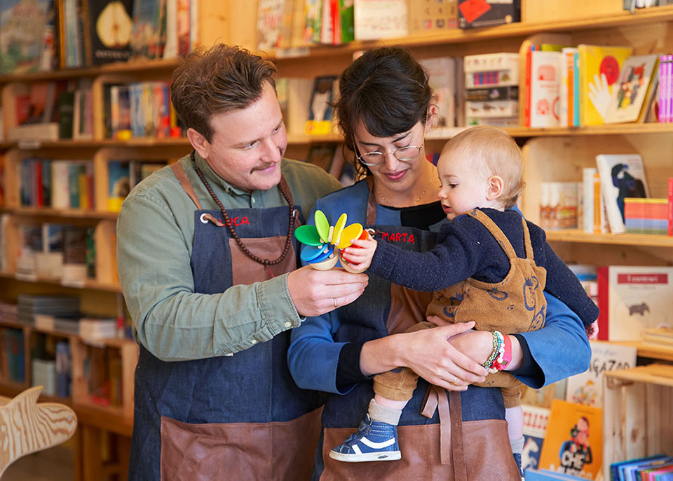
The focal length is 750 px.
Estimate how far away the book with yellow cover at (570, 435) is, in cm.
292.8
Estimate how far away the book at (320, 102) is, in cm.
362.7
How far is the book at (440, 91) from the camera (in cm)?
322.7
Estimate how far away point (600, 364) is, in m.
2.916
